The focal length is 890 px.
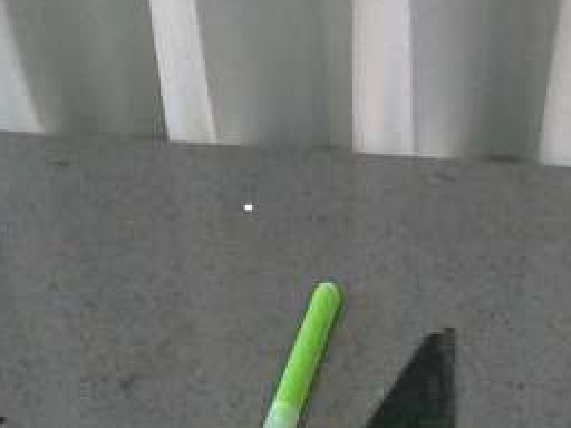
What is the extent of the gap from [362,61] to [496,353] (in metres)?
0.255

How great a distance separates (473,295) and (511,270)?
1.41 inches

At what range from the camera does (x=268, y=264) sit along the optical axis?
1.885 feet

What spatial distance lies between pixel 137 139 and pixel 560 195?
1.078 ft

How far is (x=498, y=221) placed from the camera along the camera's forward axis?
23.60 inches

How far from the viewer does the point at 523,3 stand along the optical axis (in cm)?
63.3

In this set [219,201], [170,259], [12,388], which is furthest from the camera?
[219,201]

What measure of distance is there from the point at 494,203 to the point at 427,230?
5.9 cm

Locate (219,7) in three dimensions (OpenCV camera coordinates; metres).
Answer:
(-0.045, -0.146, 0.639)

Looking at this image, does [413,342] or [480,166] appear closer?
[413,342]

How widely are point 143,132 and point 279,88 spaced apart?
123mm

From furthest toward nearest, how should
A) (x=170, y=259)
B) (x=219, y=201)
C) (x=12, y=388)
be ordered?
(x=219, y=201), (x=170, y=259), (x=12, y=388)

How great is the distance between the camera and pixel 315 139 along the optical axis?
740 millimetres

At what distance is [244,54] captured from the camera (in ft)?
2.209

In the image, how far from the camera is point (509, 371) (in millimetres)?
478

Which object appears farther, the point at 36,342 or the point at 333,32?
the point at 333,32

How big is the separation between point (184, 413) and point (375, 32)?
300 mm

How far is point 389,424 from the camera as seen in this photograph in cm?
8.0

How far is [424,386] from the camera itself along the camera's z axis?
8.5 cm

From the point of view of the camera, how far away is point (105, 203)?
643 millimetres

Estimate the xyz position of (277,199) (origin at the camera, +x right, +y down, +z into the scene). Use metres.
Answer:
(-0.004, -0.011, 0.638)

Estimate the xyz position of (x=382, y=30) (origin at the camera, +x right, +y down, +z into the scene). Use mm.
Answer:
(68, -129, 619)

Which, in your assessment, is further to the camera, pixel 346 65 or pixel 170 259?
pixel 346 65
